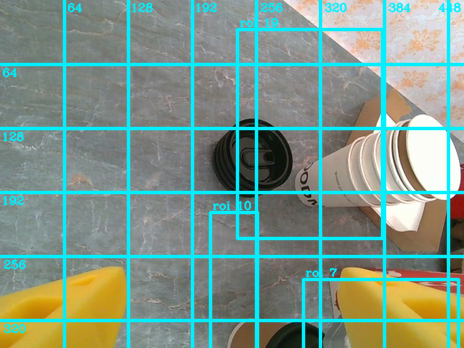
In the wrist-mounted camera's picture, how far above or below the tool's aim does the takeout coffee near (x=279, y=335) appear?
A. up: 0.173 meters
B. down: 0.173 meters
B.
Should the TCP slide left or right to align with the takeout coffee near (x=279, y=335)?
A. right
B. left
A.
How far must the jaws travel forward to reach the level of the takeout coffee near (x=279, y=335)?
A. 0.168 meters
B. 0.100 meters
B.
